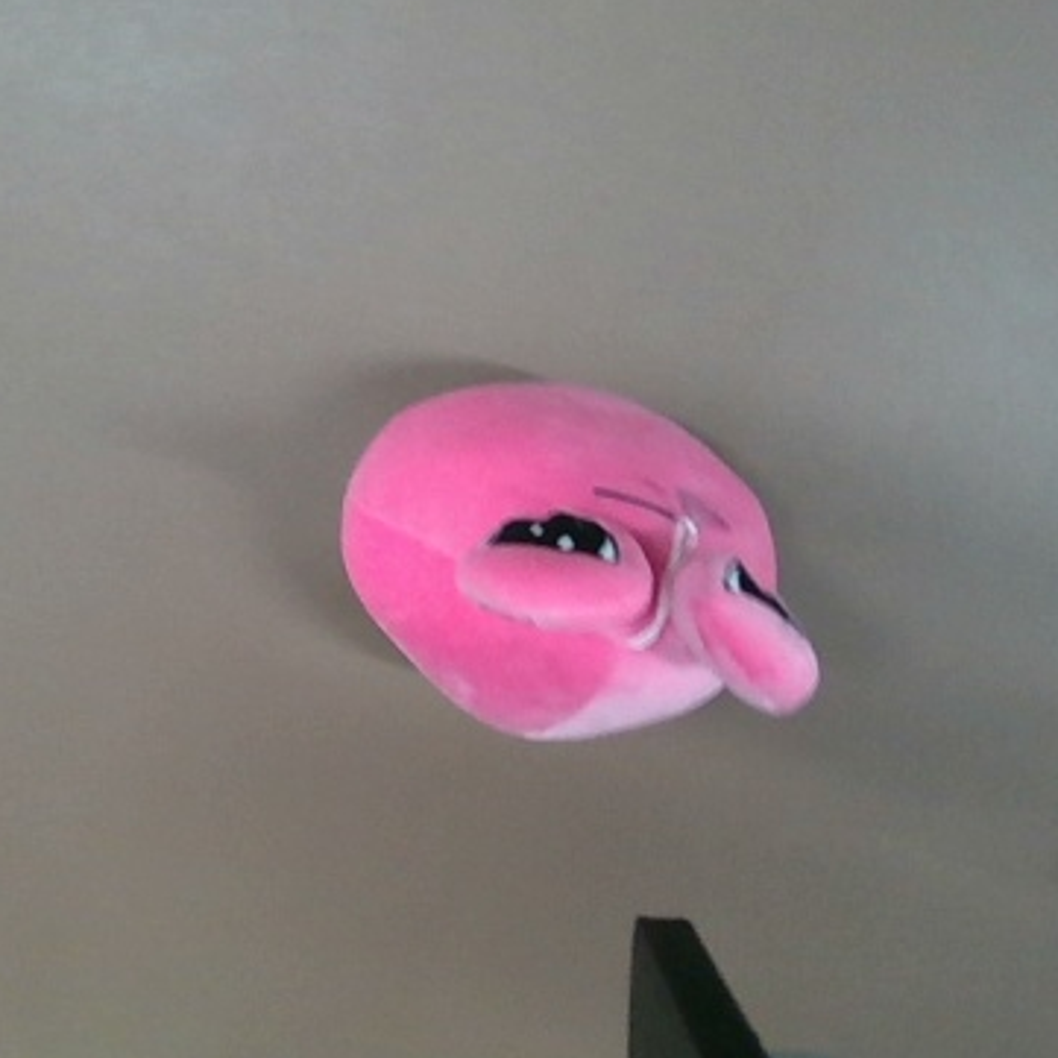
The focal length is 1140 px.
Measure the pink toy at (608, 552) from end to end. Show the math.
Real size ≈ 18.9 cm
Opposite edges: (356, 583), (769, 533)
Size in the image = √((769 - 356)² + (583 - 533)²) = 416 px
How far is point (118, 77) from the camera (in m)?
0.51
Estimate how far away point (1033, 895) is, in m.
0.59
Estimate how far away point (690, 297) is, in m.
0.52
